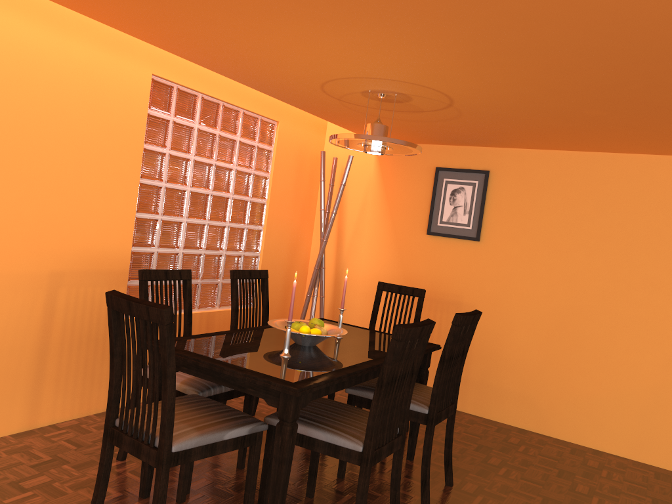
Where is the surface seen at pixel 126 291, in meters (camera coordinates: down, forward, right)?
(0.20, 2.95, -1.06)

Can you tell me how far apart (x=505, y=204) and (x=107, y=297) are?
2642 millimetres

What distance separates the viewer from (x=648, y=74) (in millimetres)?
1925

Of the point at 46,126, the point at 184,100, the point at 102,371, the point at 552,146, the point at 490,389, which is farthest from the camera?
the point at 490,389

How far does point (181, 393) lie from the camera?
2.24m

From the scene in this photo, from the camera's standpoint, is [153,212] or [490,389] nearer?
[153,212]

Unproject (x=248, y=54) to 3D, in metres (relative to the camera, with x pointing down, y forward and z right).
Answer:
(-0.79, 2.32, -0.35)

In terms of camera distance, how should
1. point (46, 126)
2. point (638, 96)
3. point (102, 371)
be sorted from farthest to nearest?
point (102, 371) → point (46, 126) → point (638, 96)

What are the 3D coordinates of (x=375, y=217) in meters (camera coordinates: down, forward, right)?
(-0.24, 4.13, 0.28)

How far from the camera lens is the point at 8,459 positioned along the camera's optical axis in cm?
229

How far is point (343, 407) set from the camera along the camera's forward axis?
2.16 metres

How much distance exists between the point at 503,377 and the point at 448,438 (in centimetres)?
119

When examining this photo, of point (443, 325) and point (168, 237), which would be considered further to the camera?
point (443, 325)

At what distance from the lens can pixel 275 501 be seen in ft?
6.00

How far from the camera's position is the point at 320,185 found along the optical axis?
13.0ft

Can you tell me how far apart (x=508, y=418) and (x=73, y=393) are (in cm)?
250

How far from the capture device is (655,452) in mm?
3216

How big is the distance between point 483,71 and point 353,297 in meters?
2.32

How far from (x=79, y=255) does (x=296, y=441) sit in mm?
1421

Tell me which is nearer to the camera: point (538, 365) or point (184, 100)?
point (184, 100)

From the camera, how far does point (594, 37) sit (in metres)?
1.67

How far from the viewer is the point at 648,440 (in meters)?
3.24

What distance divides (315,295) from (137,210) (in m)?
1.46
